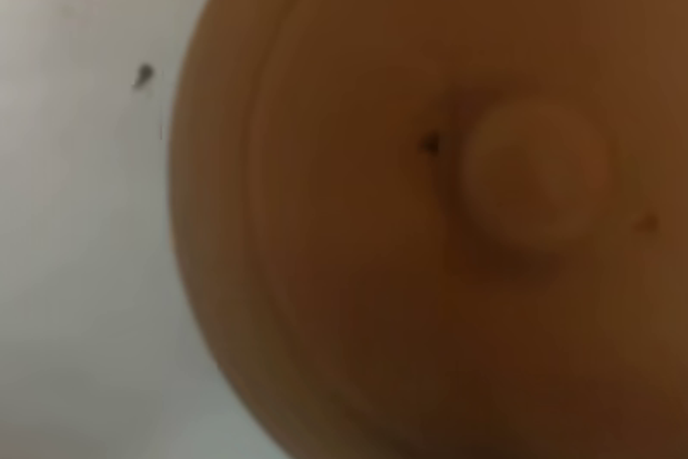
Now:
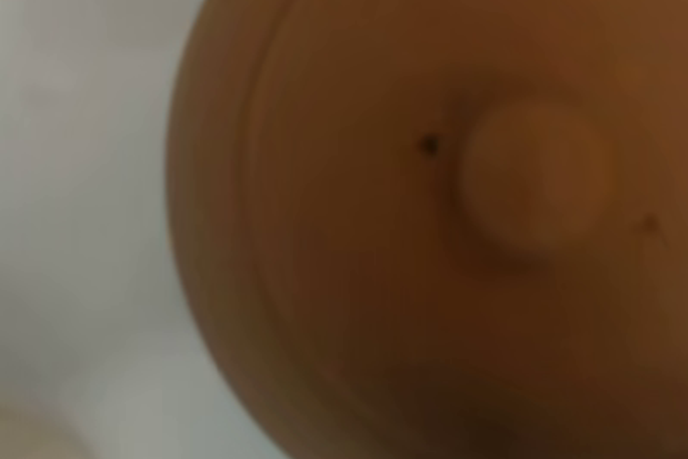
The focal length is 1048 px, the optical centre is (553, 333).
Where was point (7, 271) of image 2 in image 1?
[87, 364]
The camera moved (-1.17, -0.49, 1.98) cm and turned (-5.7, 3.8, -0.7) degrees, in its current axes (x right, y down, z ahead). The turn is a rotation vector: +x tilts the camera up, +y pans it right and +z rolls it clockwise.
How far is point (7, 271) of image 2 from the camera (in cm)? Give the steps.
In image 1: (87, 364)
Lens distortion: too large to triangulate
Depth by eye ≈ 17.8 cm
